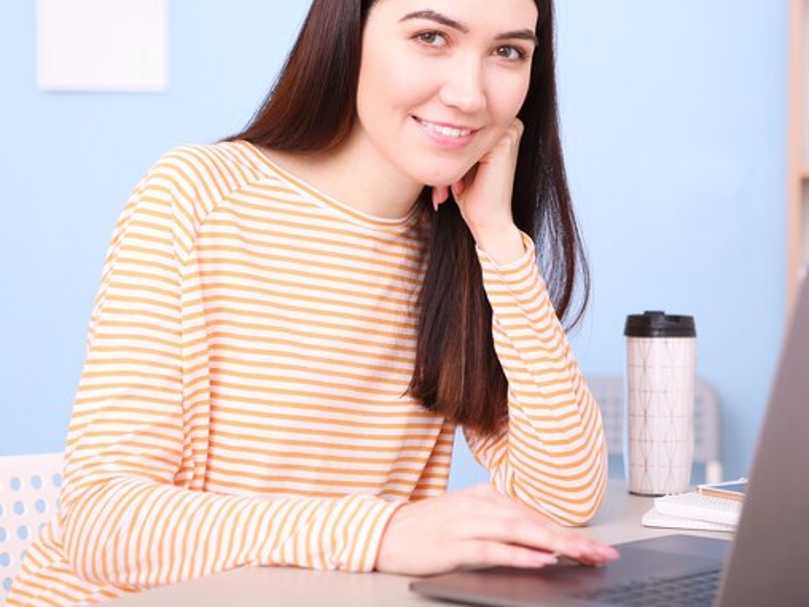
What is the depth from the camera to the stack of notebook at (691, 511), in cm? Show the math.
Edges: (643, 515), (738, 521)
Physical size parallel to the image plane ≈ 7.4 cm
Apparent size = √((738 − 643)² + (521 − 515)²) = 95 px
Focal length ≈ 2220 px
Depth = focal length × physical size / apparent size = 2220 × 7.4 / 95 = 172.9 cm
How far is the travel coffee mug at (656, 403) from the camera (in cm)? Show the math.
Edges: (660, 310), (663, 496)
Physical size parallel to the image plane ≈ 16.2 cm
Apparent size = √((663 − 660)² + (496 − 310)²) = 186 px
Depth = focal length × physical size / apparent size = 2220 × 16.2 / 186 = 193.4 cm
